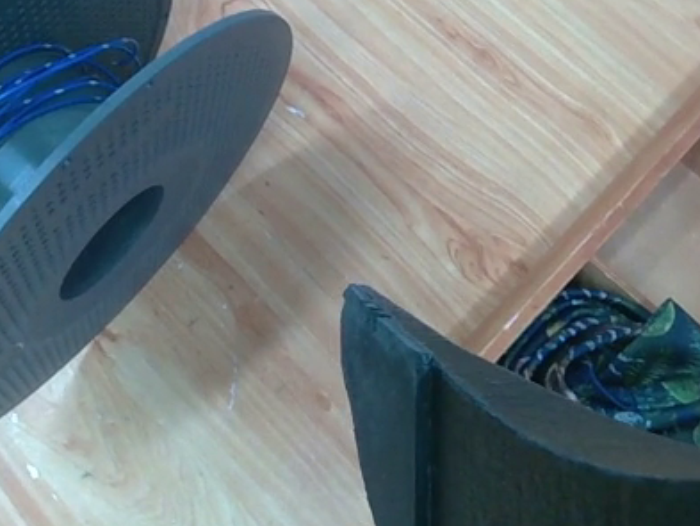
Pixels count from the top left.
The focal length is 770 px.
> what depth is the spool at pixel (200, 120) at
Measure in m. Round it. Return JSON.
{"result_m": 0.24}
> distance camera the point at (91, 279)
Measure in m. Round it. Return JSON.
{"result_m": 0.27}
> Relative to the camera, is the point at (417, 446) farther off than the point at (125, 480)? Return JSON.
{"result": false}
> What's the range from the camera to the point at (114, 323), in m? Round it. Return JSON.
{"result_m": 0.36}
